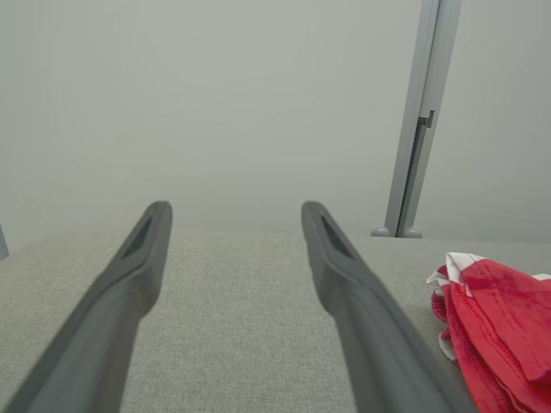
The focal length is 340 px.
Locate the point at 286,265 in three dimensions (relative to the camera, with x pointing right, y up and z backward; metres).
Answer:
(0.012, -0.069, -0.410)

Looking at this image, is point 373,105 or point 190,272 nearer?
point 190,272

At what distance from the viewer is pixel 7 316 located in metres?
0.311

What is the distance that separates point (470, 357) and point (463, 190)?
600mm

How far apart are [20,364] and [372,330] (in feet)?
1.031

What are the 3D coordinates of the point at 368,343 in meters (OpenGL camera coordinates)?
(0.017, -0.025, -0.066)

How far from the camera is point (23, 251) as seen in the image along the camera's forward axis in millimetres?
448

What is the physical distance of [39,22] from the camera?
0.626m

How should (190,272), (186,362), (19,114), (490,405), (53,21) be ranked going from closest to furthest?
(490,405)
(186,362)
(190,272)
(53,21)
(19,114)

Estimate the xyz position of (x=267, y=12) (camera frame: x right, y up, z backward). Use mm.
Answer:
(-15, 365, -622)

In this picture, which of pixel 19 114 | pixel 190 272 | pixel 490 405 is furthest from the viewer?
pixel 19 114

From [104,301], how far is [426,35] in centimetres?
73.7

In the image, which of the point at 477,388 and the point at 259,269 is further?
the point at 259,269

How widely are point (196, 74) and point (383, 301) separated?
2.248 feet

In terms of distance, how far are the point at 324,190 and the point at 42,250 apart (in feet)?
1.790

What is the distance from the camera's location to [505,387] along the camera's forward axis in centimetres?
22.2

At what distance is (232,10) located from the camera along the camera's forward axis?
0.620 m

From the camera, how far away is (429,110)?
2.296 ft

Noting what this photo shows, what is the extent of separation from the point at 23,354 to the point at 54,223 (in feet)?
2.146

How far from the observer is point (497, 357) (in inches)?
9.38

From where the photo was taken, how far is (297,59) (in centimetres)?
65.6

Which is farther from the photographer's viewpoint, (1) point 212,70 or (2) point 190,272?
(1) point 212,70

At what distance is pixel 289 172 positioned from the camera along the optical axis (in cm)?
75.2
